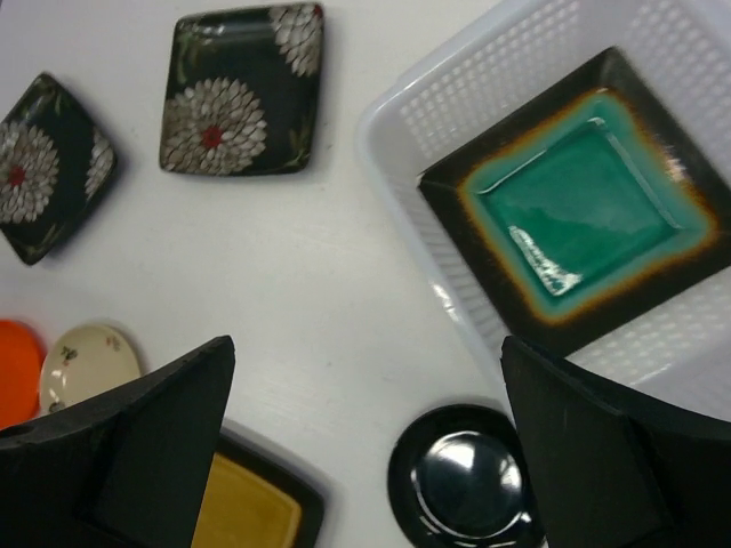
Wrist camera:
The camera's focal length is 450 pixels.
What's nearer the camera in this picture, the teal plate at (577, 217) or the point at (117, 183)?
teal plate at (577, 217)
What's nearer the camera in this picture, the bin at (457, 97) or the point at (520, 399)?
point at (520, 399)
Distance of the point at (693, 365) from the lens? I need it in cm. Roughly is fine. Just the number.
37
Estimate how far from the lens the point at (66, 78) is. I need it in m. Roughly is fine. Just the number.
0.60
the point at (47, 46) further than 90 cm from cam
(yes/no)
No.
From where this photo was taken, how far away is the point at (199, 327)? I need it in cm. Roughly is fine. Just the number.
51
